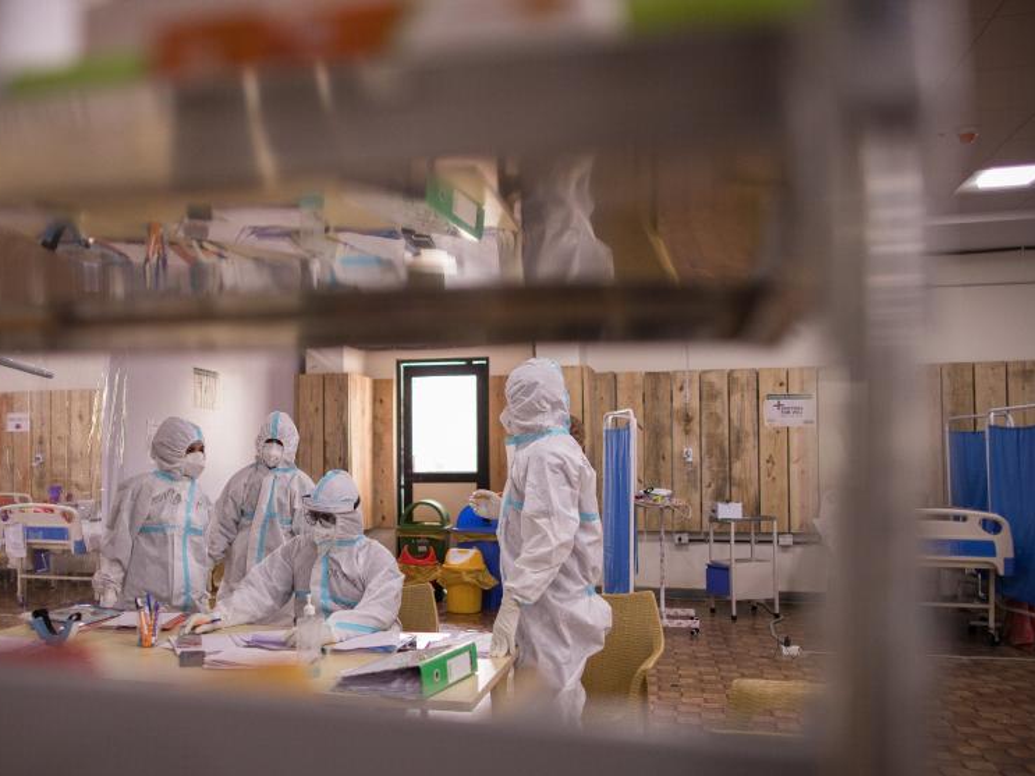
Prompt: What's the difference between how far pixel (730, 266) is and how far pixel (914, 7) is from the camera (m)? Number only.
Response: 0.17

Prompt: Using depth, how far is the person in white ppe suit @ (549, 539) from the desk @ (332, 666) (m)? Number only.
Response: 1.03

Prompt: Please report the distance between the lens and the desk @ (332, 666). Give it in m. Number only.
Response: 3.17

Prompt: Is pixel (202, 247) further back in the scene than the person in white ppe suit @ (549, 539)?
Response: No

